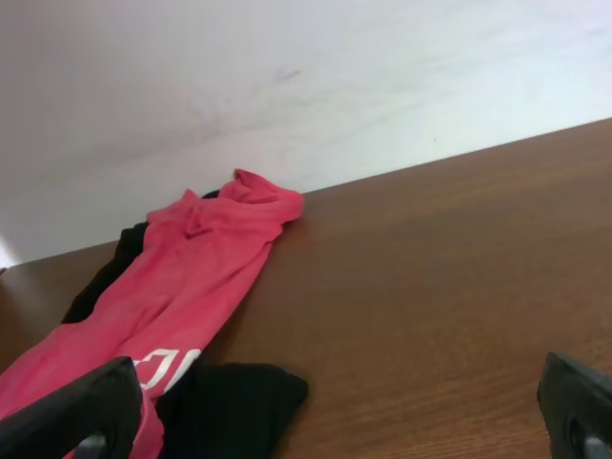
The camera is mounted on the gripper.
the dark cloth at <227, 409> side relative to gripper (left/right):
left
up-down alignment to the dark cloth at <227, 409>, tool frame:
6.6 in down
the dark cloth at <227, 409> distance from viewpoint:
11.4 in
